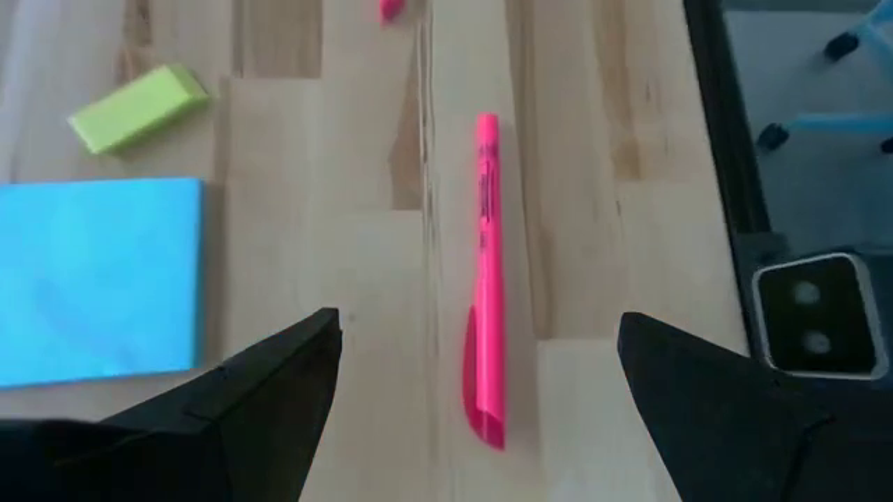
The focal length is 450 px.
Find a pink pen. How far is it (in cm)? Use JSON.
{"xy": [484, 339], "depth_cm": 17.7}
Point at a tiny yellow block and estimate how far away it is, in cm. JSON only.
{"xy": [165, 92], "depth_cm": 19.0}
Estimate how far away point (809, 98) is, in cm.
126.4
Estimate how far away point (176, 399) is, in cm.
6.3
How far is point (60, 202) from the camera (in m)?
0.177
